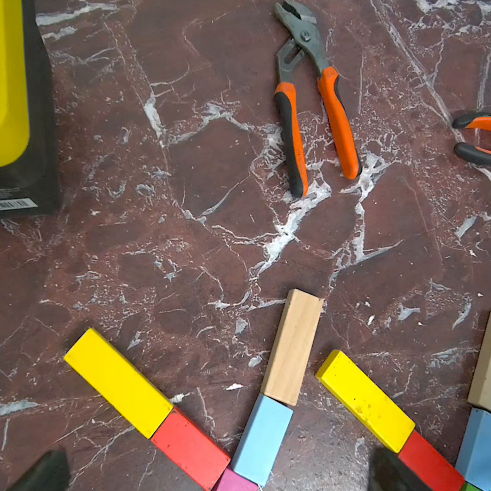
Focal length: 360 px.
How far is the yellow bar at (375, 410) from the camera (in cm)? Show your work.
Actual size ≈ 9.5 cm
Edge pixels: (325, 361), (406, 440)
Apparent size = √((406 - 325)² + (440 - 361)²) = 113 px
Distance from the camera = focal length × actual size / apparent size = 360 × 9.5 / 113 = 30.3 cm
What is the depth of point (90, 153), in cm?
32.9
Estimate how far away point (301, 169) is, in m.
0.332
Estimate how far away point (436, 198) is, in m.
0.376
